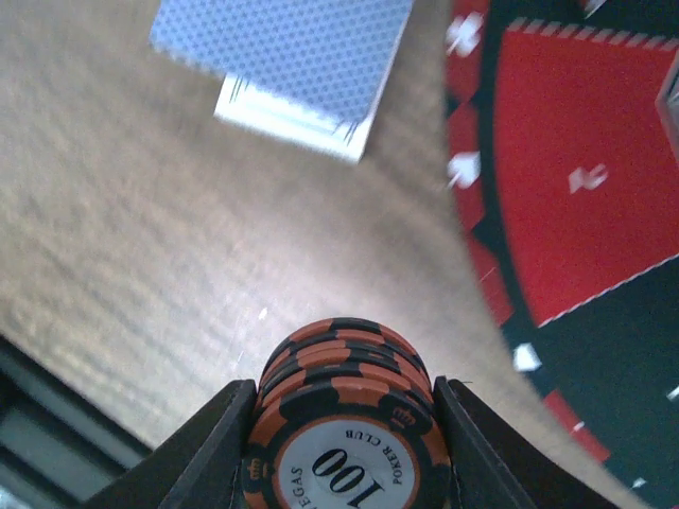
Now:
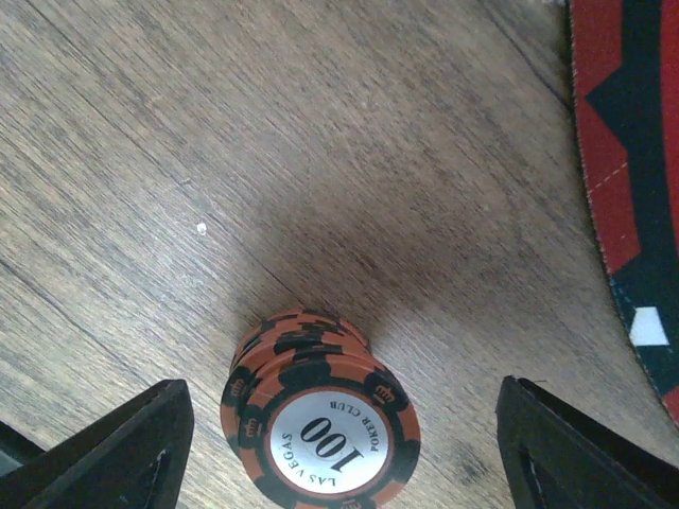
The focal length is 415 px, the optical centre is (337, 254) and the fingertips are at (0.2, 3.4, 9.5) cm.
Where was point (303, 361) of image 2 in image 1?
[308, 387]
